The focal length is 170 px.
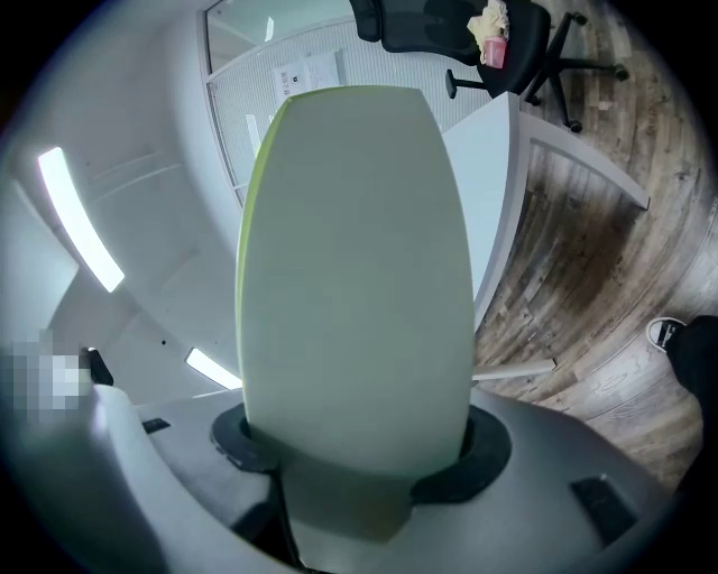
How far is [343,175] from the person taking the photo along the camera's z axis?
7.2 centimetres

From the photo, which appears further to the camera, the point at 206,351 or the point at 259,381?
the point at 206,351

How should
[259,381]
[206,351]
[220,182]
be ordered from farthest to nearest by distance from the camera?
[206,351] > [220,182] > [259,381]

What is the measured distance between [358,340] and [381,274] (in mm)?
30

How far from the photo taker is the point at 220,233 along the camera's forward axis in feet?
5.082

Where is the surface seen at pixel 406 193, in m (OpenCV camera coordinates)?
(0.022, -0.045, 0.072)

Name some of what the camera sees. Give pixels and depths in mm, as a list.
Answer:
- board (352, 269): 72 mm

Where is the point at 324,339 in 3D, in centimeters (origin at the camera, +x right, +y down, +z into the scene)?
(-1.5, 2.2, 7.2)

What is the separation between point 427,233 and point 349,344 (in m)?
0.061

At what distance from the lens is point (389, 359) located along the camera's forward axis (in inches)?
2.83

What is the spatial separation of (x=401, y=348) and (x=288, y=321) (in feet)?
0.168

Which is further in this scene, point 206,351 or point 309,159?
point 206,351

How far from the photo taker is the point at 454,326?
0.235 feet

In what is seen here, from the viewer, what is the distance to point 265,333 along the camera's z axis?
7.1 centimetres

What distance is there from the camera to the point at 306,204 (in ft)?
0.235

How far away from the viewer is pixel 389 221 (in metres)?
0.072

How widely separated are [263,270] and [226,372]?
235.4 centimetres

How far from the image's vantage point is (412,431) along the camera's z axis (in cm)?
7.1
